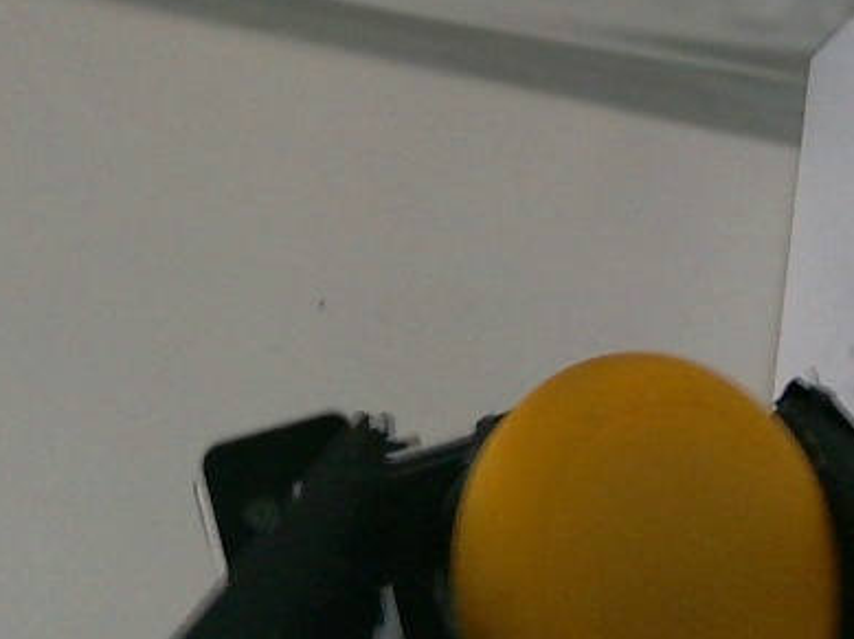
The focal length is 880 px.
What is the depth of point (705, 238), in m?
0.81
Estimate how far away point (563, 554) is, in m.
0.08
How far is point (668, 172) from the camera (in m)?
0.82
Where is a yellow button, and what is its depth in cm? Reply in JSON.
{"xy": [646, 558], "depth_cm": 7.8}
